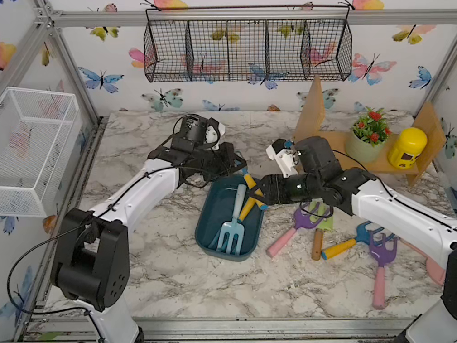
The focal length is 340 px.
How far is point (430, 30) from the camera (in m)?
1.013
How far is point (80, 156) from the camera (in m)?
1.191
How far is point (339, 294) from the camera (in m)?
0.850
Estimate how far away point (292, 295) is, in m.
0.849
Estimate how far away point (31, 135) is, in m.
0.926
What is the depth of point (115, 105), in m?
1.243
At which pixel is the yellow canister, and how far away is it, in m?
(411, 142), 0.921 m
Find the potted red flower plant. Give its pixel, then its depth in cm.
(372, 120), 90.1 cm
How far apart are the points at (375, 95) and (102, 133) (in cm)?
96.0
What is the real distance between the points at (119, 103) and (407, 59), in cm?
97.9
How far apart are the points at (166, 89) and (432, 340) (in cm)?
101.2
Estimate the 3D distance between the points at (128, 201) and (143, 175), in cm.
7.2
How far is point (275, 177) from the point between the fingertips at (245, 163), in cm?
15.8
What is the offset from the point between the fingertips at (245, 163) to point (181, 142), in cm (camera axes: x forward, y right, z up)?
-16.6, -13.5, 4.8
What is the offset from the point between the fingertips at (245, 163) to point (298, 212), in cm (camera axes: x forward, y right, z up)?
10.3, 15.5, -14.4
